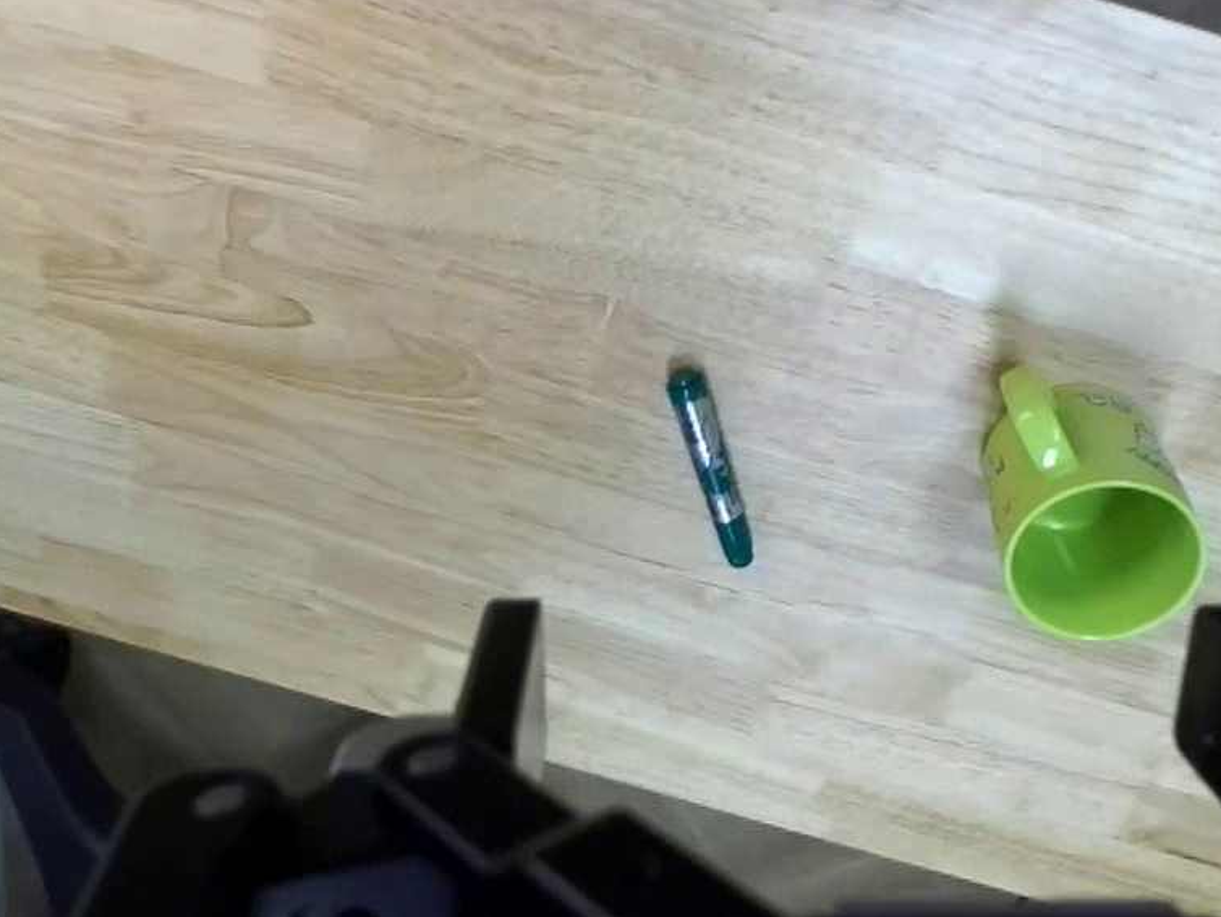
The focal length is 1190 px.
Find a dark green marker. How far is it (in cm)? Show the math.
Position in the image: (710, 467)
Opposite edges: (679, 361), (747, 565)
Size in the image = √((747 - 679)² + (565 - 361)²) = 215 px
Real size ≈ 11.8 cm
Distance = focal length · real size / size in the image = 1190 · 11.8 / 215 = 65.3 cm
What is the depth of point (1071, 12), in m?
0.494
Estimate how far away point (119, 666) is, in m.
1.776
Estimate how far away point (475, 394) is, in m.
0.627
